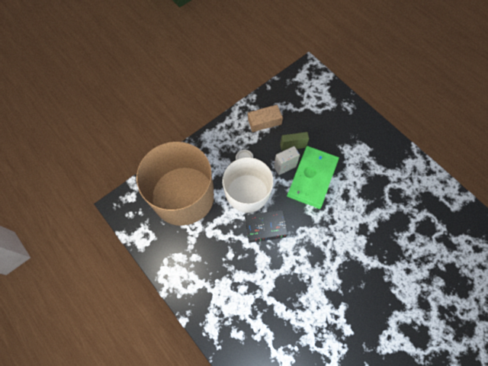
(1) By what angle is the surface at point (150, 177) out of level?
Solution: 88°
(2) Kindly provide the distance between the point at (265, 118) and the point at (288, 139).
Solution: 4.6 inches
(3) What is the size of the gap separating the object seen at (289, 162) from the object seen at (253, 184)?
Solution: 1.9 inches
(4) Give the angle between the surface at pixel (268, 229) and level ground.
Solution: 0°
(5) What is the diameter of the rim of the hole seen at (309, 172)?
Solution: 1.5 inches
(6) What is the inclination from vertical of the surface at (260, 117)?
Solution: 90°
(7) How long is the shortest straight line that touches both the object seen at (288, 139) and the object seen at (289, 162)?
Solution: 1.3 inches
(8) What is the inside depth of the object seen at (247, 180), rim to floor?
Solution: 4.2 inches
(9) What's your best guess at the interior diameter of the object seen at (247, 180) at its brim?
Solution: 5.7 inches
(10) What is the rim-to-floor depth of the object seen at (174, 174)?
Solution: 6.6 inches
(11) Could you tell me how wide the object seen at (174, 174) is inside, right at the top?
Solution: 8.0 inches
